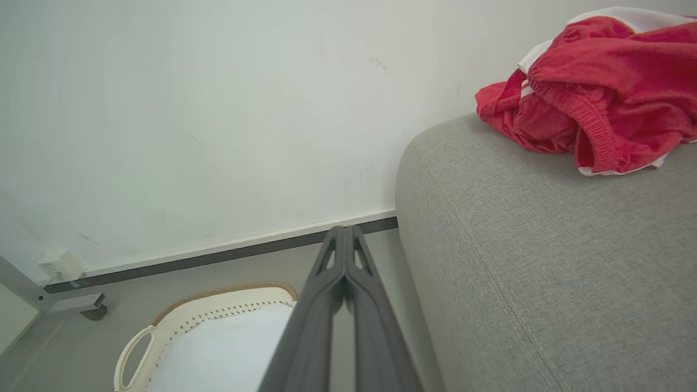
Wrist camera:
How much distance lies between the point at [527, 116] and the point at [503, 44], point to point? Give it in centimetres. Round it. approx. 35 cm
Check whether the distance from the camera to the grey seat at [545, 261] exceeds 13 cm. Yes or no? yes
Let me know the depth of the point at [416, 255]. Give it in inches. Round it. approx. 15 in
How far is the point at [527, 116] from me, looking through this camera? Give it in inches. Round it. approx. 10 in
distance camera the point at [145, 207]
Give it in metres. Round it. approx. 0.69 m
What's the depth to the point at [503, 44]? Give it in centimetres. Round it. approx. 50 cm
